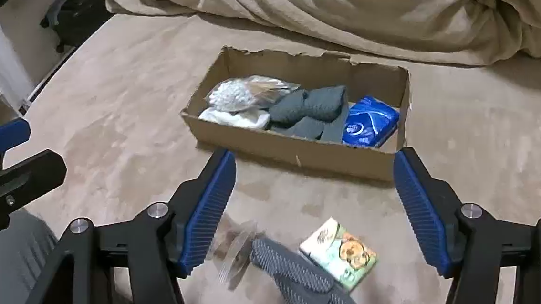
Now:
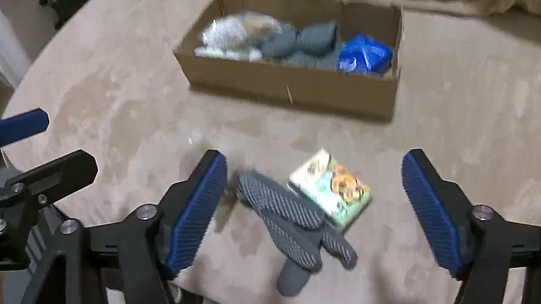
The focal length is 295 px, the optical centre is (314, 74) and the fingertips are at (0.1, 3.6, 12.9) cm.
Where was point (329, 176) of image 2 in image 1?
[337, 244]
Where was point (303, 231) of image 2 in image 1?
[313, 294]
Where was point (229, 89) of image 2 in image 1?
[237, 151]
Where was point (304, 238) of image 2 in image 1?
[314, 299]
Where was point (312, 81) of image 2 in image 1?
[320, 152]
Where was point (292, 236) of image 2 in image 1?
[302, 297]
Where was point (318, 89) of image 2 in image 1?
[326, 157]
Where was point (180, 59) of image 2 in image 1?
[187, 121]
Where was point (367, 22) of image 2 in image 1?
[374, 83]
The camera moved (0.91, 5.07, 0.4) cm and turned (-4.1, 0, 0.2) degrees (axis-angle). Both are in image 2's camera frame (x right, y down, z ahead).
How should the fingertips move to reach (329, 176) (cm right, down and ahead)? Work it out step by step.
Match in image 1: (337, 244)
Lens distortion: too large to triangulate
Depth: about 24.5 cm
Right of the camera: about 1.3 cm
Down from the camera: about 8.8 cm
Offset = (right, down, depth) - fingertips = (1.3, 8.8, 24.5) - (0.1, 3.6, 12.9) = (1.2, 5.2, 11.6) cm
Is that point where the fingertips would close? no
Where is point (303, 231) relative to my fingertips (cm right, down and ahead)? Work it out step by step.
Match in image 1: (313, 294)
Lens distortion: too large to triangulate
Depth: about 21.8 cm
Right of the camera: about -0.9 cm
Down from the camera: about 12.9 cm
Offset = (right, down, depth) - fingertips = (-0.9, 12.9, 21.8) - (0.1, 3.6, 12.9) = (-1.0, 9.3, 8.9) cm
Is that point where the fingertips would close? no
